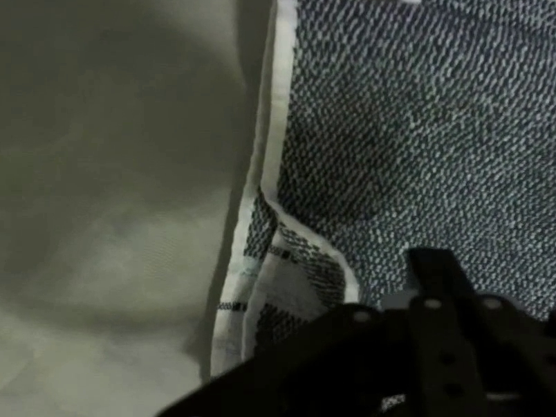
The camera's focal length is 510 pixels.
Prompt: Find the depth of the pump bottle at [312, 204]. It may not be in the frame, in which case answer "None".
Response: None

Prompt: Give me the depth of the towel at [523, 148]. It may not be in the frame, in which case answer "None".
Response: 219 mm

